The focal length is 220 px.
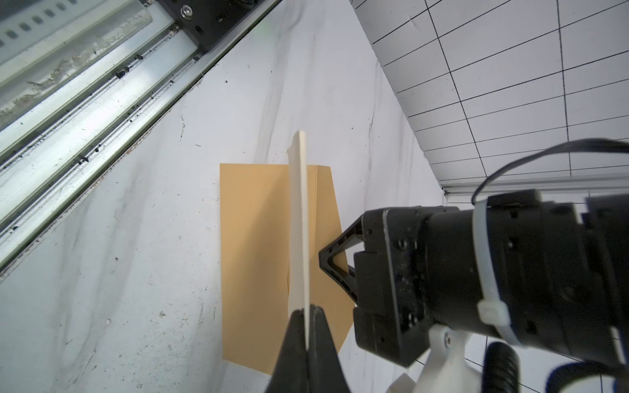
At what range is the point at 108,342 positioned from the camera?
0.652 feet

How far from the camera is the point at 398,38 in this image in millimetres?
493

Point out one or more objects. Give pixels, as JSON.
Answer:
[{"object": "envelope", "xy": [252, 255]}, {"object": "letter paper", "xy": [299, 220]}]

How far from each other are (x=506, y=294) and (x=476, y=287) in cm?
1.0

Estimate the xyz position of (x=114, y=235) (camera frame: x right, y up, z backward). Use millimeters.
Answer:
(-179, -34, -203)

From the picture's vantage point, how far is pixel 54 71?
0.18m

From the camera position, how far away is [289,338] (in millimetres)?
76

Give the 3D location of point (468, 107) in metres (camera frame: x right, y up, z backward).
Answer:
(0.395, 0.204, -0.541)

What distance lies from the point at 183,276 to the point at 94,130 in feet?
0.50

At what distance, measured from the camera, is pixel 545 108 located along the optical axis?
0.48 m

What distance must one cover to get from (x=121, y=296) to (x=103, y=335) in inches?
1.23

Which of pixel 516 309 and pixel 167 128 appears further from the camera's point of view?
pixel 167 128

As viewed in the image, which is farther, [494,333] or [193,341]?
[193,341]

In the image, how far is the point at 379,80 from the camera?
0.52m

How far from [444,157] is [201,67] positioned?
0.68 metres

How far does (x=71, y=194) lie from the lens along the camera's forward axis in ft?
0.61

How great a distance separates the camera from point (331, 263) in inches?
7.62

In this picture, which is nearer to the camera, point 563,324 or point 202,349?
point 563,324
